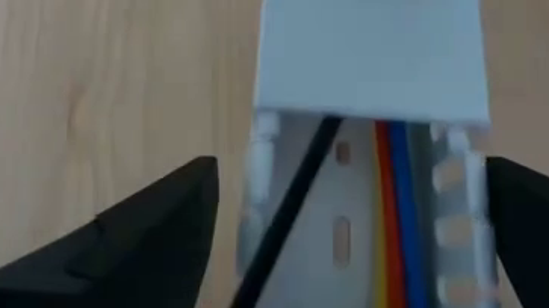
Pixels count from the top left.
Q: Is the end effector positioned to the left of the thin black ziptie near (277, 239)? Write 1 for yes and 0 for no.
A: 0
Q: Is the white slotted channel near (319, 281) beyond a 81 millimetres straight-line reach from the fingertips of the gripper? Write 1 for yes and 0 for no.
A: 0
